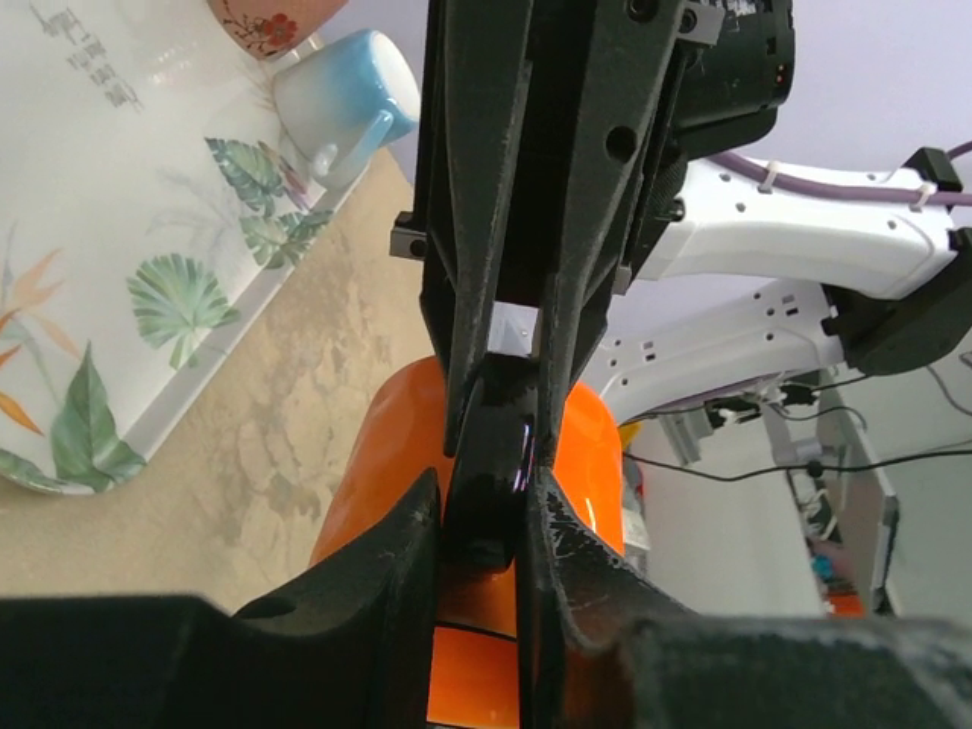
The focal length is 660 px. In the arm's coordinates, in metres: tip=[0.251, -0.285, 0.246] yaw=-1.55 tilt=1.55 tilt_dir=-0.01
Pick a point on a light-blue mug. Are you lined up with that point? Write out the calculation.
Light-blue mug: pixel (348, 99)
Going straight down, the gripper lands at: (491, 480)
Error right in the image ≈ 0.040 m (as if seen from straight overhead; perspective puts the point's pixel left of the landing spot)
Error up in the image ≈ 0.399 m
Image right, in the arm's axes = (cos(yaw), sin(yaw)) = (cos(-1.55), sin(-1.55)) = (0.021, -1.000)
Image up, in the arm's axes = (-sin(yaw), cos(yaw)) = (1.000, 0.021)
Move = error right · image right + error up · image up = 0.040 · (0.021, -1.000) + 0.399 · (1.000, 0.021) = (0.400, -0.032) m
Goal = tip + move = (0.251, -0.285) + (0.400, -0.032) = (0.651, -0.317) m
Length of the move = √(0.400² + (-0.032)²) = 0.401 m
Lined up (within 0.02 m)? 0.401 ≥ 0.02, so no
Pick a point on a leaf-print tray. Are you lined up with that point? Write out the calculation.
Leaf-print tray: pixel (102, 216)
Going straight down, the gripper lands at: (491, 480)
Error right in the image ≈ -0.033 m
Error up in the image ≈ 0.208 m
Image right, in the arm's axes = (cos(yaw), sin(yaw)) = (cos(-1.55), sin(-1.55)) = (0.021, -1.000)
Image up, in the arm's axes = (-sin(yaw), cos(yaw)) = (1.000, 0.021)
Move = error right · image right + error up · image up = -0.033 · (0.021, -1.000) + 0.208 · (1.000, 0.021) = (0.207, 0.037) m
Goal = tip + move = (0.251, -0.285) + (0.207, 0.037) = (0.458, -0.248) m
Length of the move = √(0.207² + 0.037²) = 0.210 m
Lined up (within 0.02 m)? 0.210 ≥ 0.02, so no
